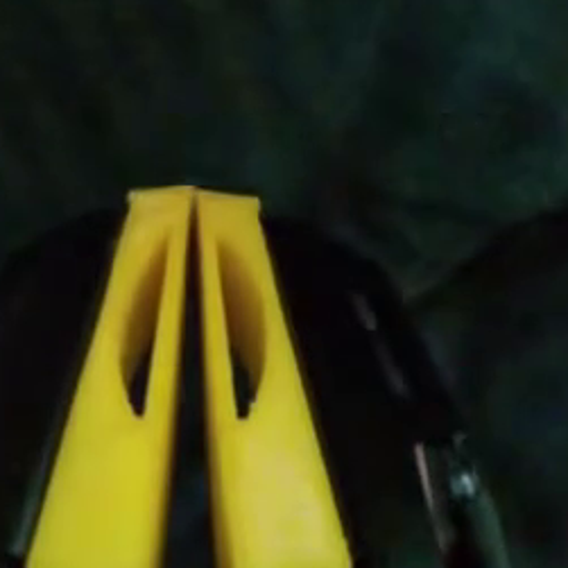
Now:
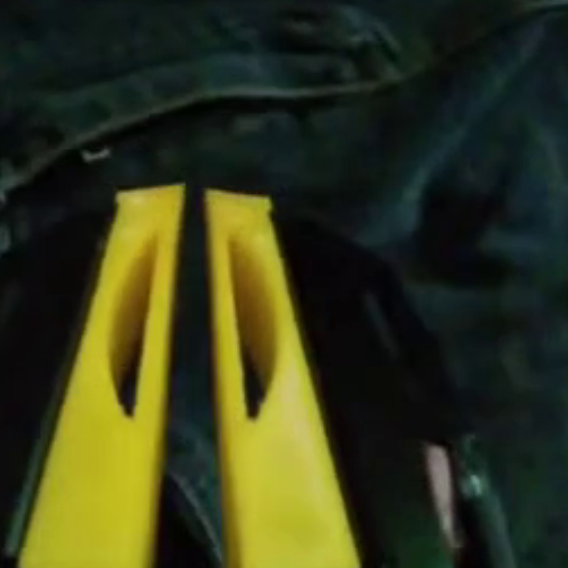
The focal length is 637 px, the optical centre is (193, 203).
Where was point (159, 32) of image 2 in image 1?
out of view
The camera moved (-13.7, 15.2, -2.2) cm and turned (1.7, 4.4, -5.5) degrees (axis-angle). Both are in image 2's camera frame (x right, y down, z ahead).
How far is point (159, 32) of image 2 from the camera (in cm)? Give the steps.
Same point in image 1: out of view, so can't triangulate
Estimated depth ≈ 29.1 cm
